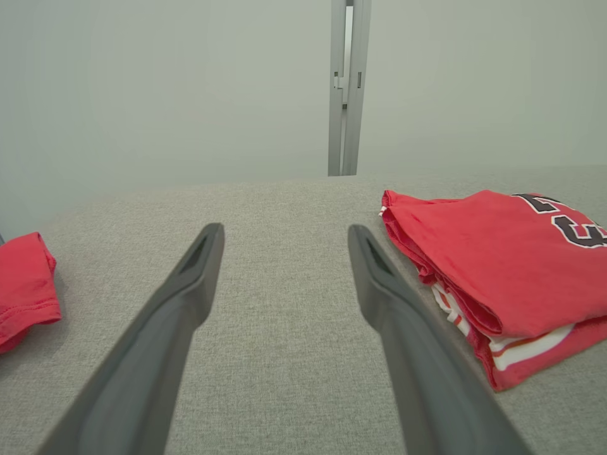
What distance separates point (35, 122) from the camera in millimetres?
689

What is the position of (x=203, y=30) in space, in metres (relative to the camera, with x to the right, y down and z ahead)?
(-0.220, -0.436, 0.642)

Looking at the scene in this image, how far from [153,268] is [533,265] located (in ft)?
1.121

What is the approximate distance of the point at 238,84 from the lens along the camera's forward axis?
2.323 feet

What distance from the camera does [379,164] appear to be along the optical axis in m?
0.841

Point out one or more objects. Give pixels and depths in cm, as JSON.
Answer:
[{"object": "garment", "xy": [516, 272], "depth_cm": 25.1}]

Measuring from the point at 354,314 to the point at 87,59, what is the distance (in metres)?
0.798

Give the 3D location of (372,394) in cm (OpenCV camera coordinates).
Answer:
(4.5, 11.0, 21.0)

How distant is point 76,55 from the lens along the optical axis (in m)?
0.632

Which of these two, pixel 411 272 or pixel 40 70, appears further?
pixel 40 70

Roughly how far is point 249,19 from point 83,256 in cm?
59.7

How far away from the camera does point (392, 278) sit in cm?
8.8

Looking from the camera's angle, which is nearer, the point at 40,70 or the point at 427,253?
the point at 427,253

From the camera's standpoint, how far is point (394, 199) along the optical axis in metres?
0.354

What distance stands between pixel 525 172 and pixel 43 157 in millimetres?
1071

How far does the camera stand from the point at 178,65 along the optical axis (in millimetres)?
671

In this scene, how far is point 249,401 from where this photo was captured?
0.668ft

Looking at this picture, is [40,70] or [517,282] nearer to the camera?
[517,282]
